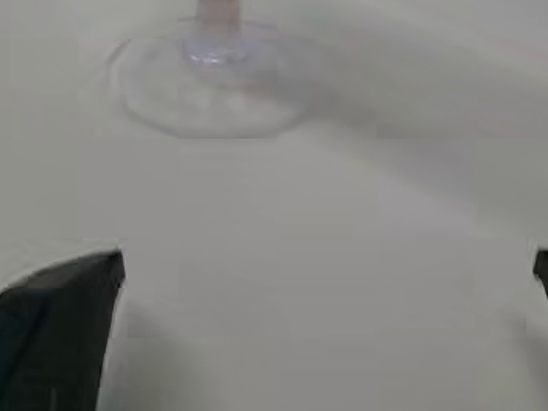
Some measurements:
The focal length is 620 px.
Comparing how far the surface at (x=122, y=63) and the surface at (x=145, y=142) are from the camera, the farther is the surface at (x=122, y=63).
The range from the camera to the surface at (x=207, y=154) is 15.9cm.
Between the surface at (x=192, y=340) and the surface at (x=159, y=91), the nearer to the camera turns out to be the surface at (x=192, y=340).
A string stretched from the surface at (x=122, y=63) to the surface at (x=192, y=340) would measure 11.2cm.
